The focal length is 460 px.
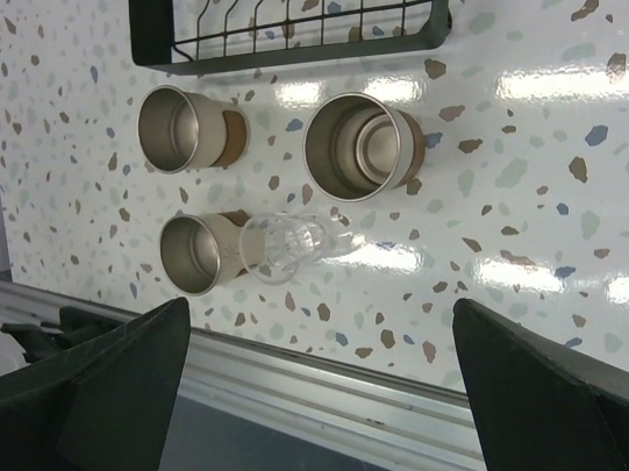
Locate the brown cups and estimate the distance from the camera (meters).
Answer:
(356, 143), 0.412 meters

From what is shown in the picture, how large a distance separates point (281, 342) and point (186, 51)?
0.328 m

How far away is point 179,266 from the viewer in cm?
46.0

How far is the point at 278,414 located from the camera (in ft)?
1.667

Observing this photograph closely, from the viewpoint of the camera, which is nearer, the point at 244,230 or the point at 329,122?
the point at 329,122

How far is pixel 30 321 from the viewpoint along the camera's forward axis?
0.733m

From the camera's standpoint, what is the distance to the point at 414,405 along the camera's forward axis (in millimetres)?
426

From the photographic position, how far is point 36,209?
0.682 metres

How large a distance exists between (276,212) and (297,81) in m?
0.128

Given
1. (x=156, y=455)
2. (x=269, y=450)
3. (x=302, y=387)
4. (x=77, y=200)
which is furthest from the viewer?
(x=77, y=200)

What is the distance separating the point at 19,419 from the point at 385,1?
40.3cm

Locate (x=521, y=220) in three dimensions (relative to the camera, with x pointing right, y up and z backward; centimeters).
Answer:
(16.4, 1.2, -35.9)

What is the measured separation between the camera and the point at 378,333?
43.5 centimetres

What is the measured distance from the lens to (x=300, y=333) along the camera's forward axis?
1.577ft

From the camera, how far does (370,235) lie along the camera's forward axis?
1.395 ft

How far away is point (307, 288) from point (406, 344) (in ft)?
0.373

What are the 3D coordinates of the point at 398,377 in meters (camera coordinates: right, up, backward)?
(0.080, -0.136, -0.432)

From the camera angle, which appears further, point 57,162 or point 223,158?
point 57,162
